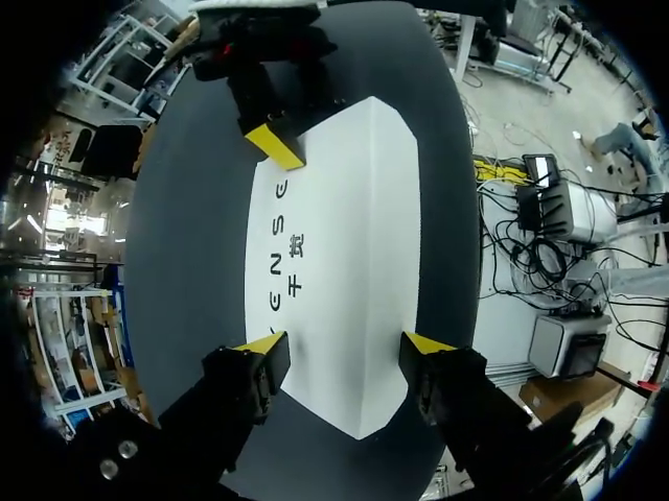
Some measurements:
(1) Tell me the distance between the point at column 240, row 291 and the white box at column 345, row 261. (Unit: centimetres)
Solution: About 18.5 cm.
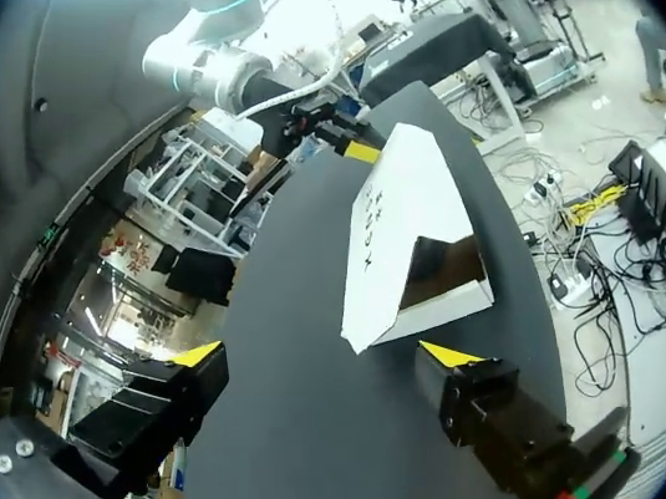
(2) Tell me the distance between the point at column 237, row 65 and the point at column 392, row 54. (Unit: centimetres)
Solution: About 125.9 cm.
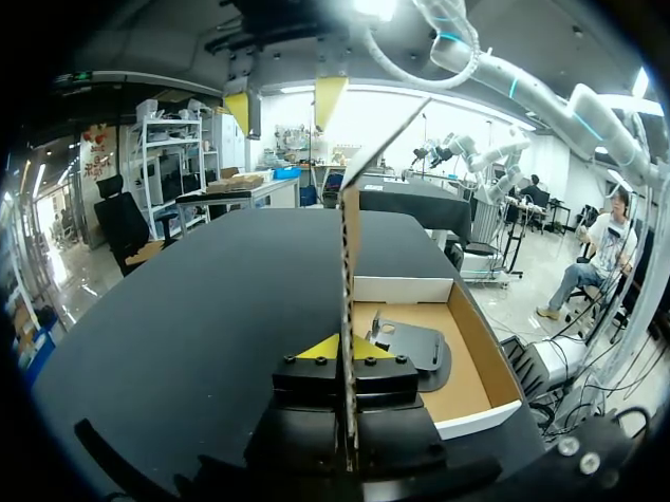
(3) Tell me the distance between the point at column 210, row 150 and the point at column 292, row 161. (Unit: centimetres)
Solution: About 184.0 cm.
